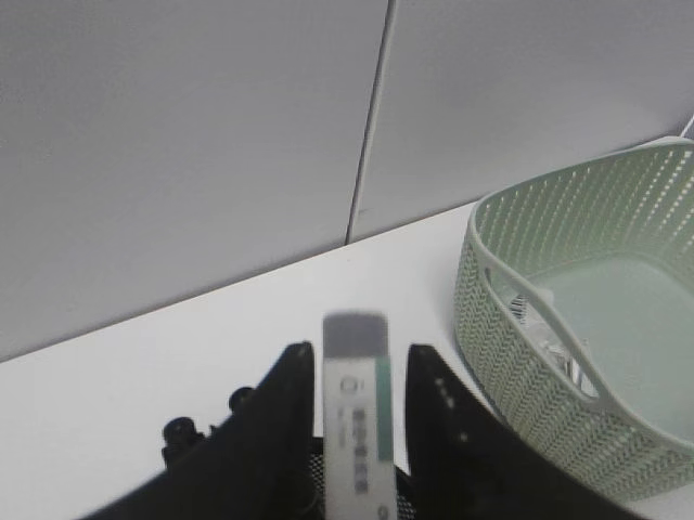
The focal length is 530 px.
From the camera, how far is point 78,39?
0.193 meters

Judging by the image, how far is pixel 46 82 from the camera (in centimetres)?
19.7

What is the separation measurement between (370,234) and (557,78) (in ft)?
0.553

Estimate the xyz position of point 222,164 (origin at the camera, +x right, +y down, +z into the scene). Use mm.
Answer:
(-62, -38, 265)

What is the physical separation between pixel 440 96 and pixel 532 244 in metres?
0.108

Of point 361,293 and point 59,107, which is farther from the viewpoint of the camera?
point 361,293

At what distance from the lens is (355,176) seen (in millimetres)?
331

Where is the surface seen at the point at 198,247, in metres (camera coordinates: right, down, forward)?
(-0.080, 0.004, 0.289)

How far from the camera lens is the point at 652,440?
0.190 m

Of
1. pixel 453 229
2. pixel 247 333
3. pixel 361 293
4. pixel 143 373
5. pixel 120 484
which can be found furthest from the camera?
pixel 453 229

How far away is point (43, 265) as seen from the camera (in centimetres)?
24.3

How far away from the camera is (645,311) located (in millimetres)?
352

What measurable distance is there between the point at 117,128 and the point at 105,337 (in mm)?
122

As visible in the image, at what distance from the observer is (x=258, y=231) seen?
0.311 meters

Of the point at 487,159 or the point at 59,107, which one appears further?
the point at 487,159

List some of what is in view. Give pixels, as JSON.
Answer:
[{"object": "white eraser", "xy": [357, 416]}]

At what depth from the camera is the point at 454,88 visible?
323 millimetres

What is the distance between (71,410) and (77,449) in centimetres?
2.1
